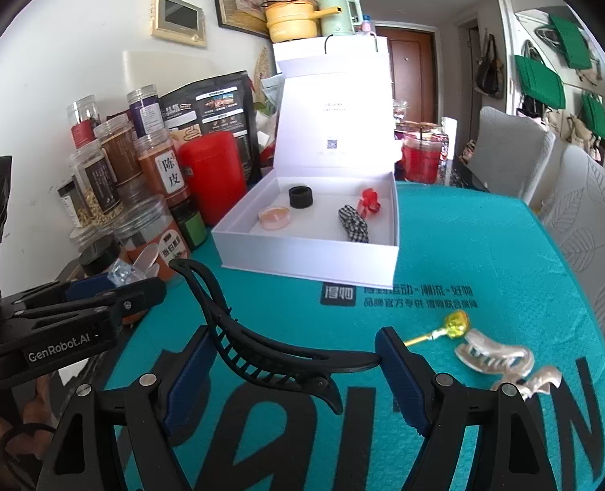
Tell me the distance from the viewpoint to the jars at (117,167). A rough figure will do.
~0.27 m
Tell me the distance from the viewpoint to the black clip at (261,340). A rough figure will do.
~0.10 m
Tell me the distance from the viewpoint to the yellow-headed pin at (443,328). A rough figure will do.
~0.20 m
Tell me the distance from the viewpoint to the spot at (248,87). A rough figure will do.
~0.43 m
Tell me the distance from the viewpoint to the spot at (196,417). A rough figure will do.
~0.16 m
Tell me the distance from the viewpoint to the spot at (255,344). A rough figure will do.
~0.10 m
